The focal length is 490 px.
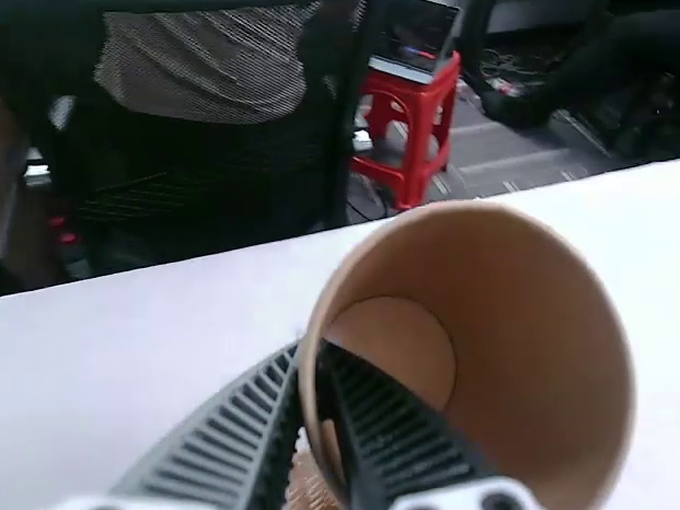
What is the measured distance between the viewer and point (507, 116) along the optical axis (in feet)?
6.609

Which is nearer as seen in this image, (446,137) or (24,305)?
(24,305)

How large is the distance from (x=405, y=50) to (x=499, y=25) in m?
1.288

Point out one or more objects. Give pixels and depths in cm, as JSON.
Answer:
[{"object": "red stool", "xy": [413, 120], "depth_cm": 142.1}, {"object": "black chair", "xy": [210, 111], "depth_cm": 65.2}]

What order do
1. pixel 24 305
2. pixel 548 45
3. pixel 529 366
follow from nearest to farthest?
pixel 529 366
pixel 24 305
pixel 548 45

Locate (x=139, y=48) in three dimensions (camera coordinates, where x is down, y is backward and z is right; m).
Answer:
(-0.239, -0.573, -0.232)

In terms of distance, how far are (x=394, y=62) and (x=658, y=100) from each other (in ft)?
3.257

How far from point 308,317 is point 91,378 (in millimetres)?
197

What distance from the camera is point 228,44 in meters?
0.592

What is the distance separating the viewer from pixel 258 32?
593 mm

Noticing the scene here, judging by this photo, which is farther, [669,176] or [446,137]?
[446,137]

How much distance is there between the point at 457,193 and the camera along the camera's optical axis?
5.677 feet

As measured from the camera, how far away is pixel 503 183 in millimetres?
1766

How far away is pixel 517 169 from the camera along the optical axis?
1822 millimetres

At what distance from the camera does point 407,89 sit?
137.5 centimetres

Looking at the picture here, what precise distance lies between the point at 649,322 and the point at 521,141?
1607 mm

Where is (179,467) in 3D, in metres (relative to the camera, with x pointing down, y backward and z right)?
(0.037, -0.086, -0.028)

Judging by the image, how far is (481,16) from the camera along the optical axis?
6.664 feet
